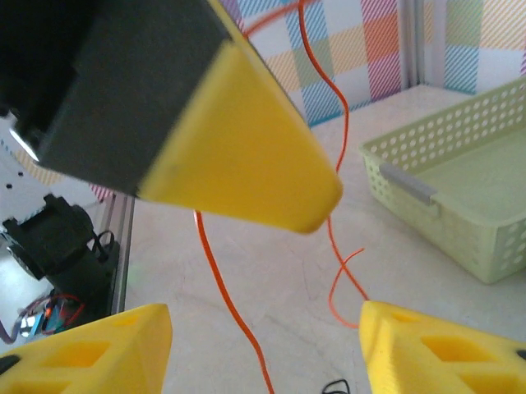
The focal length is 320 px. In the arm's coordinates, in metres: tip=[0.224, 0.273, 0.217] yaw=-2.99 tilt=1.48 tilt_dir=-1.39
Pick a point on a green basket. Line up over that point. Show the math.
Green basket: pixel (448, 171)
Where the gripper would land: (264, 319)
Offset right in the image ≈ 0.221 m
Offset up in the image ≈ 0.343 m
Image right, in the arm's axes = (cos(yaw), sin(yaw)) = (cos(-2.99), sin(-2.99)) = (-0.989, -0.151)
Image up, in the arm's axes = (-sin(yaw), cos(yaw)) = (0.151, -0.989)
Move = offset right × image right + offset up × image up = 0.221 × (-0.989, -0.151) + 0.343 × (0.151, -0.989) = (-0.167, -0.373) m
Goal = tip + move = (0.224, 0.273) + (-0.167, -0.373) = (0.057, -0.100) m
Length of the move = √((-0.167)² + (-0.373)²) = 0.409 m
Lined up before the move (within 0.02 m)? 0.409 ≥ 0.02, so no
